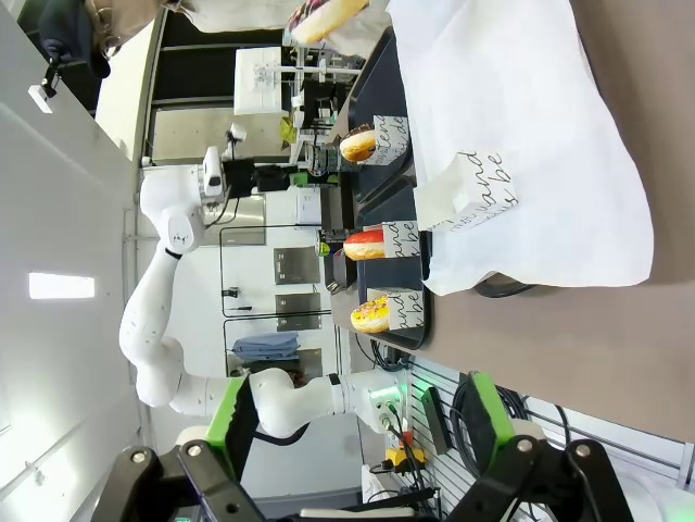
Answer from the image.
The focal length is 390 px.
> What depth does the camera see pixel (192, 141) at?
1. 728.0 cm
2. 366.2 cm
2. 366.2 cm
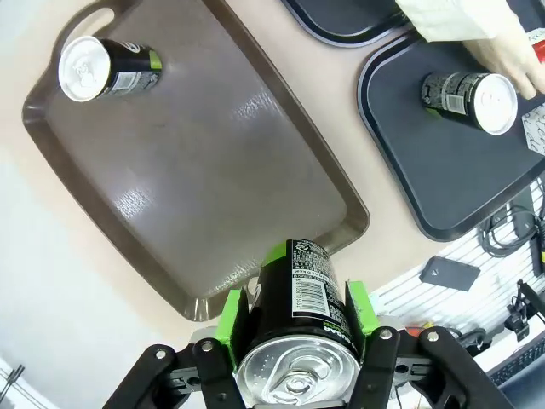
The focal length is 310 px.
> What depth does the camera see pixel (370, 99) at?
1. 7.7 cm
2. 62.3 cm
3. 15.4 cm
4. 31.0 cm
4. 31.0 cm
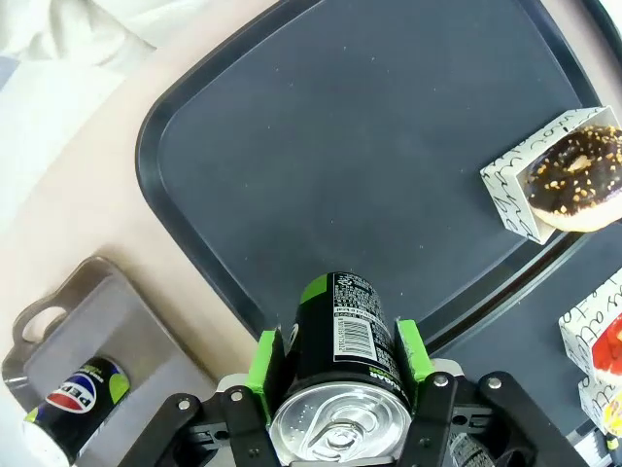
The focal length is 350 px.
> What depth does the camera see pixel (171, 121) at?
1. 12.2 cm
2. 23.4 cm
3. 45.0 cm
2. 23.4 cm
